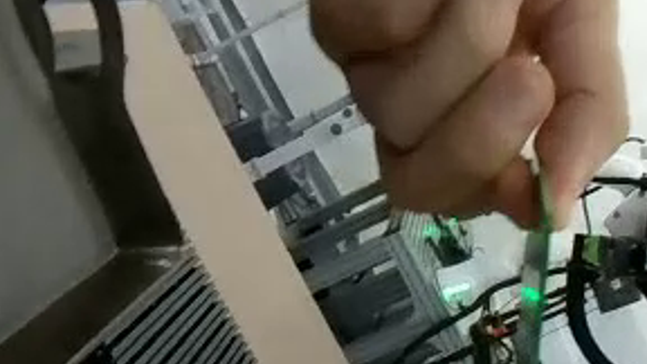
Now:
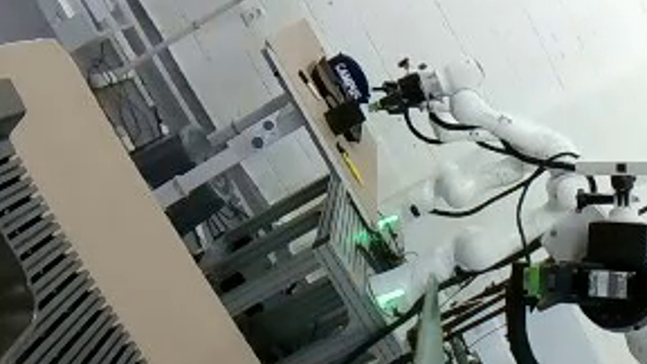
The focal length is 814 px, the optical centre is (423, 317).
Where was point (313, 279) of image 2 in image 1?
[380, 271]
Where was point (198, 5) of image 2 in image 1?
out of view
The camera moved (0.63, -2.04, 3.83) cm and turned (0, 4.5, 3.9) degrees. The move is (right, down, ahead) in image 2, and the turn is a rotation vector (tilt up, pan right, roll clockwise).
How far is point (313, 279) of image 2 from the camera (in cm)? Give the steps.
Same point in image 1: (380, 271)
Lens distortion: small
With the camera's turn undone = (380, 271) rotated by (0, -4.5, -3.9) degrees = (312, 276)
Parallax in y = 276 - 279 = -3 px, too small to triangulate
Depth ≈ 244.8 cm
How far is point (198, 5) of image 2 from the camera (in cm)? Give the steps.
Same point in image 1: out of view, so can't triangulate
Depth ≈ 351.3 cm
